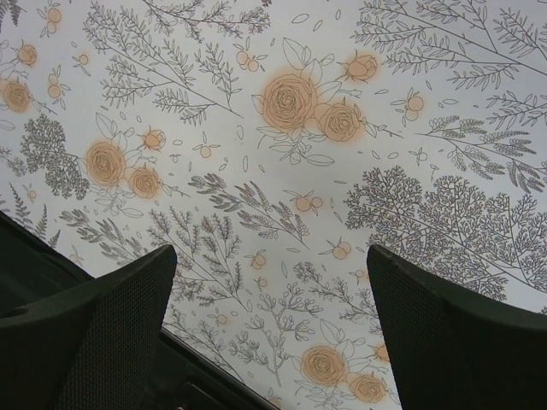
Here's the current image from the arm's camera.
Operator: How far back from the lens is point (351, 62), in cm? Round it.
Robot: It's roughly 23 cm from the lens.
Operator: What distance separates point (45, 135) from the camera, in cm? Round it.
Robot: 30 cm or so.
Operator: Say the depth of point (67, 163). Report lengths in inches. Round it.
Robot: I'd estimate 12 in.
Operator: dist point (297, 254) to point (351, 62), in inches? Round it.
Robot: Roughly 6 in.
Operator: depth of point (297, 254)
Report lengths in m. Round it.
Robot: That's 0.27 m.
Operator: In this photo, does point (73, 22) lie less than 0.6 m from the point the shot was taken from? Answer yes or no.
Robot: yes
